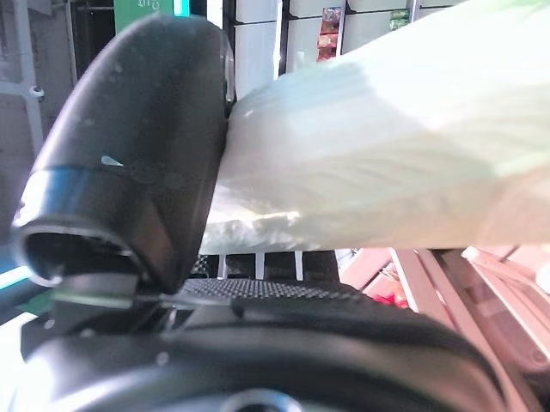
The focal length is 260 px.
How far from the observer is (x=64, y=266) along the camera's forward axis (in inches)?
2.05

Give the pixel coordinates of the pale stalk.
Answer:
(387, 163)
